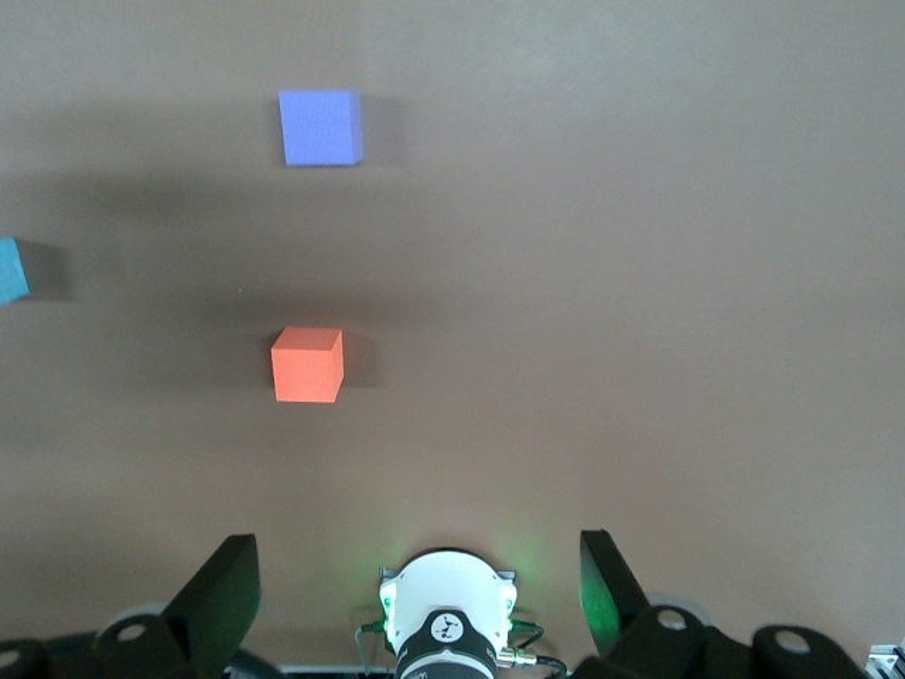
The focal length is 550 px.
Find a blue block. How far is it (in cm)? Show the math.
Pixel: (12, 270)
Edges: (15, 239), (15, 300)
Apparent span = 300 - 239 = 61 px
True span ≈ 6.3 cm
Depth = focal length · true span / apparent span = 550 · 6.3 / 61 = 56.8 cm
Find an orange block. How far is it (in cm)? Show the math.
Pixel: (308, 364)
Edges: (308, 327), (308, 402)
Apparent span = 402 - 327 = 75 px
True span ≈ 8.2 cm
Depth = focal length · true span / apparent span = 550 · 8.2 / 75 = 60.1 cm
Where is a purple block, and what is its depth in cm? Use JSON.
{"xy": [318, 128], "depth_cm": 46.8}
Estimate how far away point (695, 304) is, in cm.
58.9
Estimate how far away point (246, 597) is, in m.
0.141
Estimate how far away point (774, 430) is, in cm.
65.1
